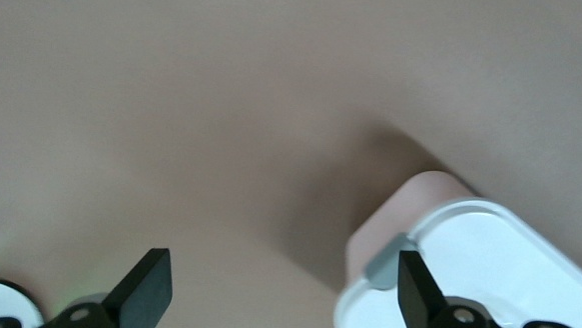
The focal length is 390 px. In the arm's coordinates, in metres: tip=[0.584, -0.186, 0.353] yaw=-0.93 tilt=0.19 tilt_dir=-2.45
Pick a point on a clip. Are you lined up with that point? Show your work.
Clip: pixel (385, 260)
Going straight down, the gripper lands at: (297, 97)
Gap right in the image ≈ 0.092 m
Gap up in the image ≈ -0.143 m
Image right, in the arm's axes = (cos(yaw), sin(yaw)) = (cos(-0.93), sin(-0.93)) = (0.598, -0.802)
Image up, in the arm's axes = (-sin(yaw), cos(yaw)) = (0.802, 0.598)
Move = gap right * image right + gap up * image up = 0.092 * (0.598, -0.802) + (-0.143) * (0.802, 0.598) = (-0.060, -0.159) m
New position = tip + move = (0.584, -0.186) + (-0.060, -0.159) = (0.524, -0.345) m
Distance to move = sqrt((-0.060)^2 + (-0.159)^2) = 0.170 m
Lined up (within 0.02 m)? 0.170 >= 0.02, so no
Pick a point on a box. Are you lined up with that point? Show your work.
Box: pixel (505, 281)
Going straight down, the gripper lands at: (297, 97)
Gap right in the image ≈ 0.221 m
Gap up in the image ≈ -0.172 m
Image right, in the arm's axes = (cos(yaw), sin(yaw)) = (cos(-0.93), sin(-0.93)) = (0.598, -0.802)
Image up, in the arm's axes = (-sin(yaw), cos(yaw)) = (0.802, 0.598)
Move = gap right * image right + gap up * image up = 0.221 * (0.598, -0.802) + (-0.172) * (0.802, 0.598) = (-0.006, -0.280) m
New position = tip + move = (0.584, -0.186) + (-0.006, -0.280) = (0.578, -0.466) m
Distance to move = sqrt((-0.006)^2 + (-0.280)^2) = 0.280 m
Lined up (within 0.02 m)? 0.280 >= 0.02, so no
